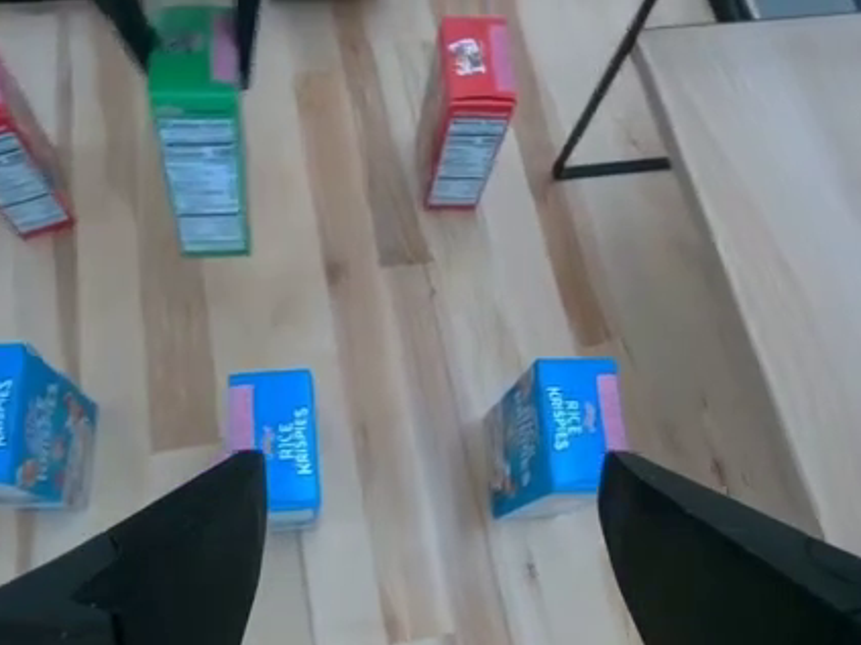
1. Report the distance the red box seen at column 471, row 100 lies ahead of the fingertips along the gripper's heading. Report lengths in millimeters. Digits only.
349
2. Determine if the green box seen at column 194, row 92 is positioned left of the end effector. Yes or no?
Yes.
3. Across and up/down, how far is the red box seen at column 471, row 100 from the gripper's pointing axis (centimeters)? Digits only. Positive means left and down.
(-4.8, -6.8)
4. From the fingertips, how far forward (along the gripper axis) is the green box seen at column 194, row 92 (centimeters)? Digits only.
23.6
